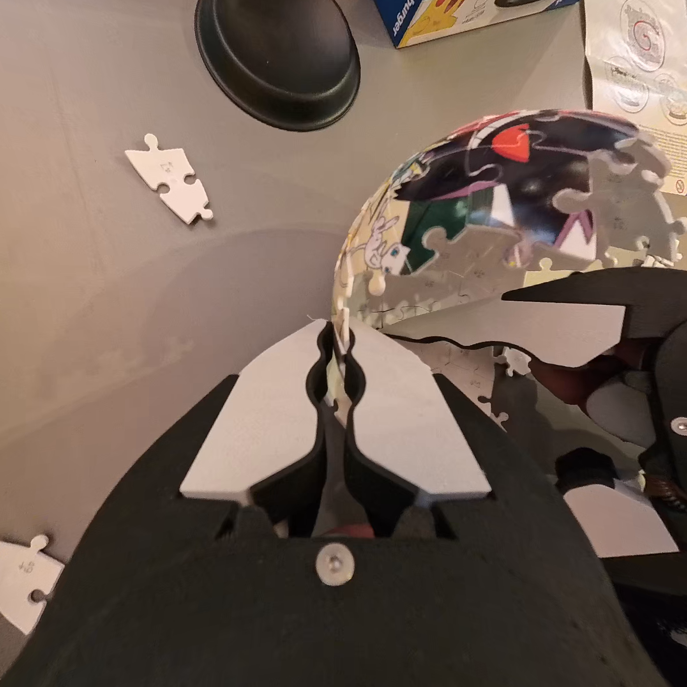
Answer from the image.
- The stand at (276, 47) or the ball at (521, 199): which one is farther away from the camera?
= stand
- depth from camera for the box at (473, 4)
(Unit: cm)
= 20.0
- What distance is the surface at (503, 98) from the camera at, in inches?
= 9.1
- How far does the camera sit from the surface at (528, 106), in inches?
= 9.4
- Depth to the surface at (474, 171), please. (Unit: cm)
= 7.9
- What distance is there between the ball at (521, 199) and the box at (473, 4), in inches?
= 8.7
